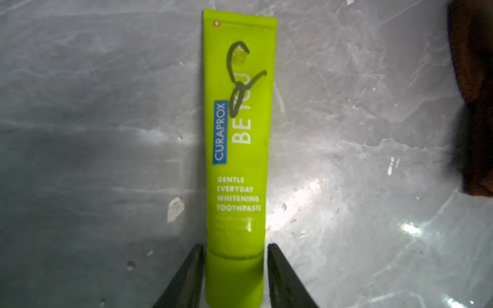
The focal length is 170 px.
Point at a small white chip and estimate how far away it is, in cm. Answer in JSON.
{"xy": [176, 208], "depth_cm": 9.9}
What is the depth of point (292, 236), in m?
0.108
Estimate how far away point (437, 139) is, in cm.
12.9
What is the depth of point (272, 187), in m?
0.108
